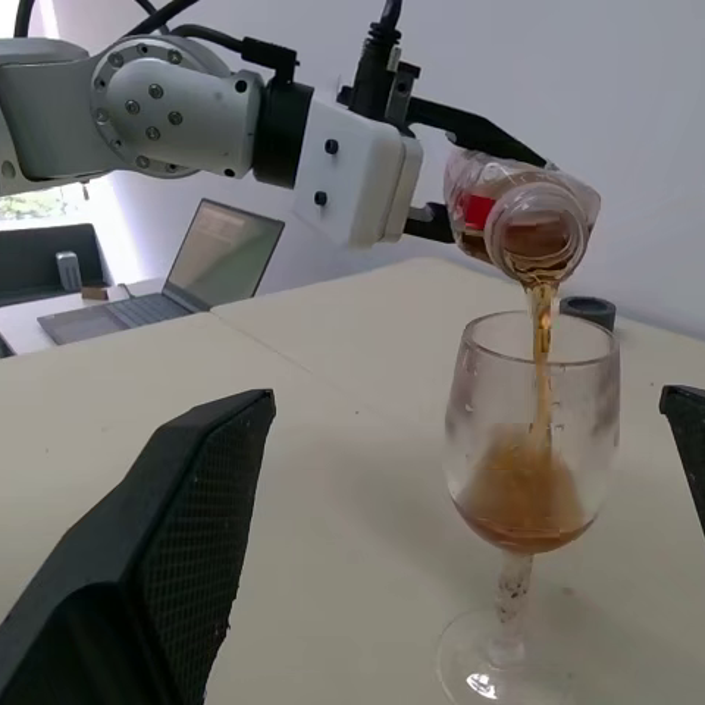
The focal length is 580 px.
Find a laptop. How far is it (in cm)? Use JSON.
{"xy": [228, 248], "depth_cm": 91.1}
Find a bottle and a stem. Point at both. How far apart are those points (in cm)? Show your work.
Bottle: pixel (522, 216), depth ≈ 21.6 cm
Stem: pixel (508, 652), depth ≈ 27.6 cm
Offset across the image ≈ 19.5 cm
Depth offset = 27.6 - 21.6 = 6.0 cm
Distance = sqrt(offset across the image^2 + depth offset^2) = sqrt(19.5^2 + 6.0^2) = 20.4 cm
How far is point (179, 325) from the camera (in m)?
0.649
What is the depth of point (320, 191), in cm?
21.4
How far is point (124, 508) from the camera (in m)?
0.064
